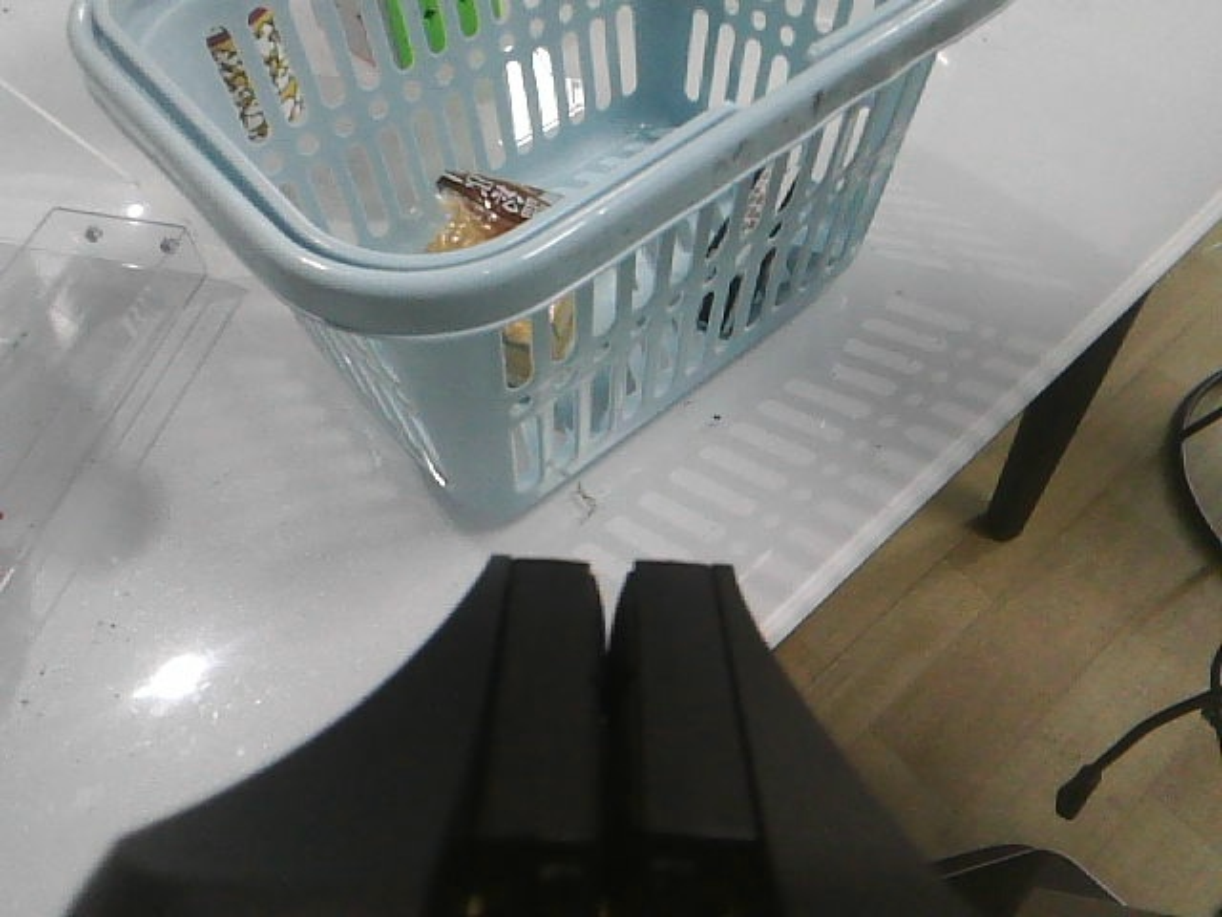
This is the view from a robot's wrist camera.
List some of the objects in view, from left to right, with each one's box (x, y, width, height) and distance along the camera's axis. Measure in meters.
- clear plastic container: [0, 208, 242, 440]; 0.493 m
- light blue plastic basket: [71, 0, 933, 516]; 0.281 m
- brown snack package: [426, 172, 149, 216]; 0.435 m

